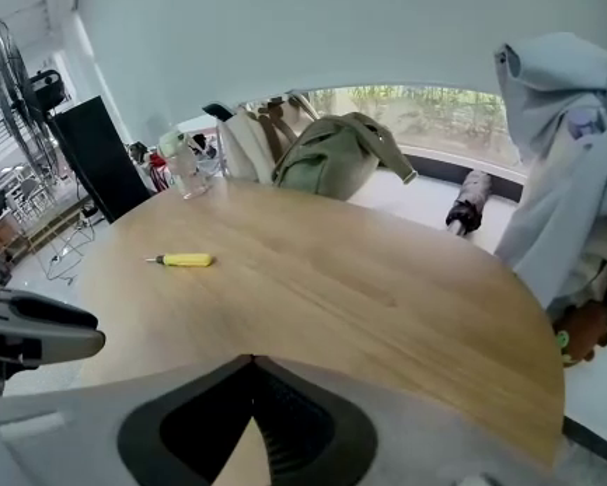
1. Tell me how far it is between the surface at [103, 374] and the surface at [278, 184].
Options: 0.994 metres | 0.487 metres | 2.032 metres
0.487 metres
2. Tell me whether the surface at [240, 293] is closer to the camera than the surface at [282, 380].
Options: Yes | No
No
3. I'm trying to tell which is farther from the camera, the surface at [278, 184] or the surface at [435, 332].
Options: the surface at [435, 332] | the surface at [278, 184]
the surface at [278, 184]
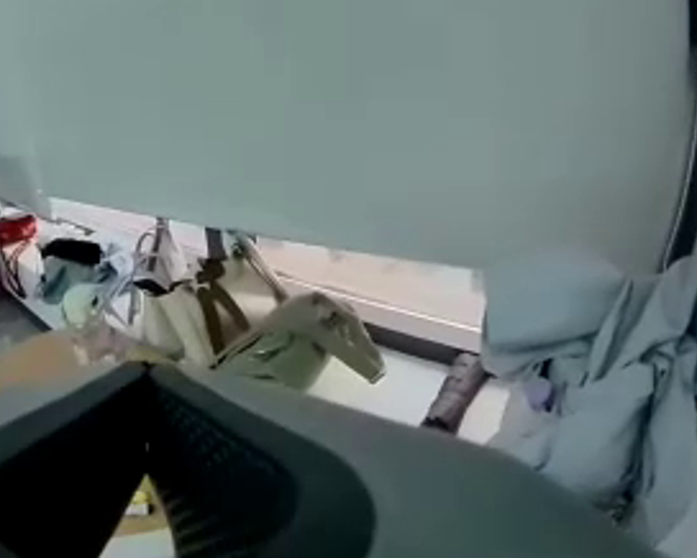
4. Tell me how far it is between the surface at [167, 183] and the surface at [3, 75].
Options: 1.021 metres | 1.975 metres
1.021 metres
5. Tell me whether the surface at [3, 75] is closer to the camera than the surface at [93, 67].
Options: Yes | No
No
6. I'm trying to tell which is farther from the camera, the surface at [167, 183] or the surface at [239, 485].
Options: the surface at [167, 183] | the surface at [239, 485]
the surface at [167, 183]
